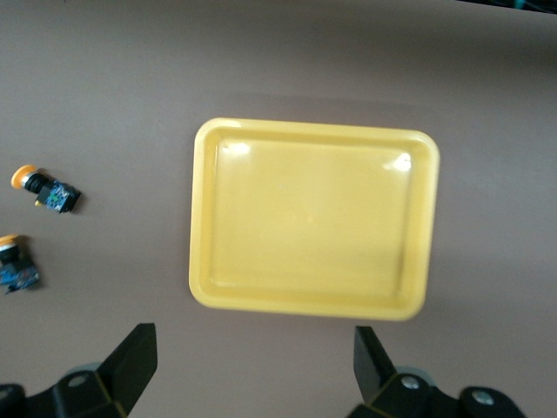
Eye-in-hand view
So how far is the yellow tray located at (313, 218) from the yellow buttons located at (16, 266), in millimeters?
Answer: 435
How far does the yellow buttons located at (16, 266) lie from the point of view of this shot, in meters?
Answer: 0.482
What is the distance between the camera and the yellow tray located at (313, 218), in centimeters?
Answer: 49.4
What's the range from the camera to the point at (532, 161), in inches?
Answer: 18.9
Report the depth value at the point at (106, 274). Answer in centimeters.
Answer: 50.8
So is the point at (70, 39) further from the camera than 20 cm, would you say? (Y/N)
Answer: Y
